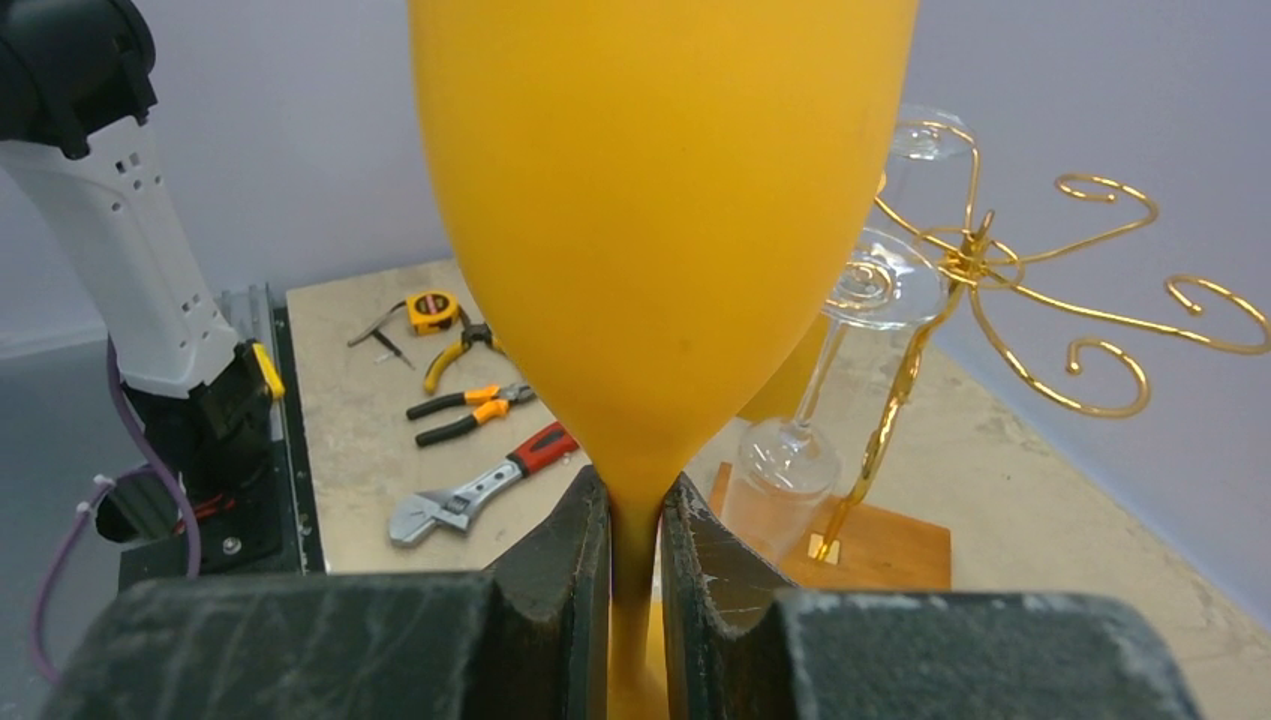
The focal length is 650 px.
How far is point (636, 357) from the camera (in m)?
0.098
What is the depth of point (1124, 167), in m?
0.575
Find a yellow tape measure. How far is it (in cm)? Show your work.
Location: (430, 306)
Edge pixels: (408, 317), (459, 304)
Span in the image = sqrt((459 - 408)^2 + (317 - 304)^2) = 53 px
Physical span ≈ 5.9 cm
Distance from the camera = focal length * physical span / span in the image = 650 * 5.9 / 53 = 72.4 cm
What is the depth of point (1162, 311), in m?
0.577
